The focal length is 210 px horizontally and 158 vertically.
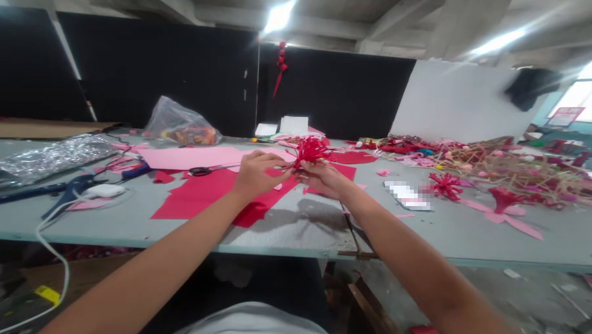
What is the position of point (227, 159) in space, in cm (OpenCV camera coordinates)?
(-23.4, -3.4, 70.8)

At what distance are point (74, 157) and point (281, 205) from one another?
23.16 inches

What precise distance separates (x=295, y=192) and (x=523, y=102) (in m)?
1.508

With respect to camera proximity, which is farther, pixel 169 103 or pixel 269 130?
pixel 269 130

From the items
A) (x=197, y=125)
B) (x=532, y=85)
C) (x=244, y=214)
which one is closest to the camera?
(x=244, y=214)

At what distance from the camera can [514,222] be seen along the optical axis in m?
0.503

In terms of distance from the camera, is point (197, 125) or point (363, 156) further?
point (363, 156)

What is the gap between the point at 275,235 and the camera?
0.382 metres

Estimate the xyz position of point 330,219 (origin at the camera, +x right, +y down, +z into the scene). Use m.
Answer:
(0.074, 0.147, 0.445)

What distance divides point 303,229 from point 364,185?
30.9 cm

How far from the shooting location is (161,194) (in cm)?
48.5

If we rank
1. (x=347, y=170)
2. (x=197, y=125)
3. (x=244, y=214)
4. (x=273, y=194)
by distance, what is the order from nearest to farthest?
(x=244, y=214) → (x=273, y=194) → (x=347, y=170) → (x=197, y=125)

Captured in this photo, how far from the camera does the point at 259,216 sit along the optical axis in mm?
434

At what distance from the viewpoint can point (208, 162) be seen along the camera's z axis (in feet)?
2.203

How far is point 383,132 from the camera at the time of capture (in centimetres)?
121.1

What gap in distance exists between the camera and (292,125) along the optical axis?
3.605 ft

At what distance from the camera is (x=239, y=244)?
35.9cm

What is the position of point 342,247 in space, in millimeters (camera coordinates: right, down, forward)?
(82, 184, 370)

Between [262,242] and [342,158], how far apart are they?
2.031ft

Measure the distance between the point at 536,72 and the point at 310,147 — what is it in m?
1.415

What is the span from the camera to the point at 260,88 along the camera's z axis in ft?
3.726

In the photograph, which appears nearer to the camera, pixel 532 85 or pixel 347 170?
pixel 347 170

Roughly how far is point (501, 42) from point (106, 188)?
13.354ft
